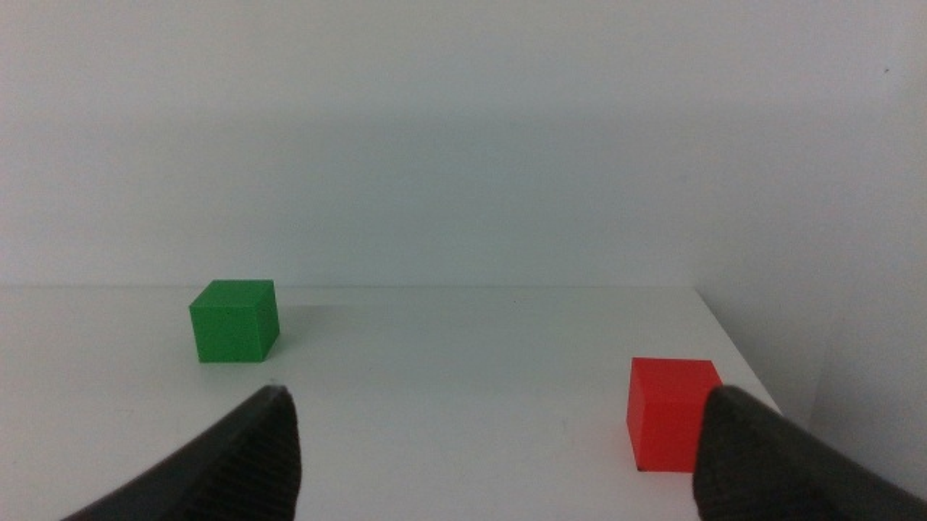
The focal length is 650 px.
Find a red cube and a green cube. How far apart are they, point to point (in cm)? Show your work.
Red cube: pixel (671, 414), depth ≈ 38.5 cm
Green cube: pixel (233, 319), depth ≈ 51.2 cm
Offset in the image plane ≈ 30.4 cm
Depth offset = 51.2 − 38.5 = 12.7 cm
Straight-line distance = √(offset in the image plane² + depth offset²) = √(30.4² + 12.7²) = 32.9 cm
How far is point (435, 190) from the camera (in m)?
0.627
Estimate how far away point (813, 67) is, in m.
0.582
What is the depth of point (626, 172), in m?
0.620
